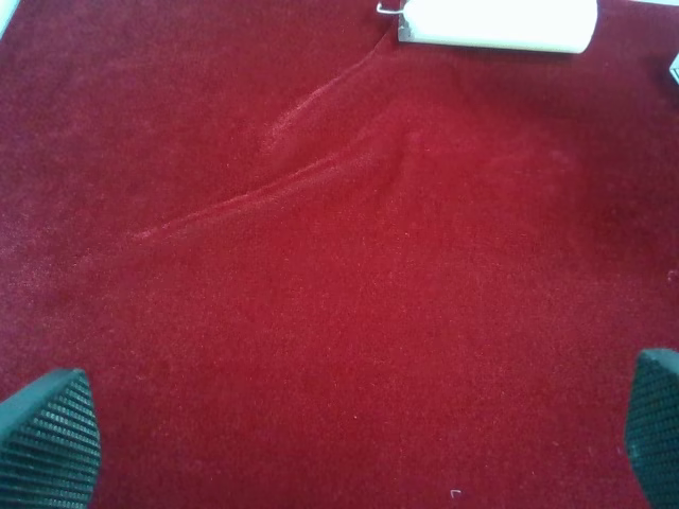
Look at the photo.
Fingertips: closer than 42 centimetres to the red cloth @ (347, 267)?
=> yes
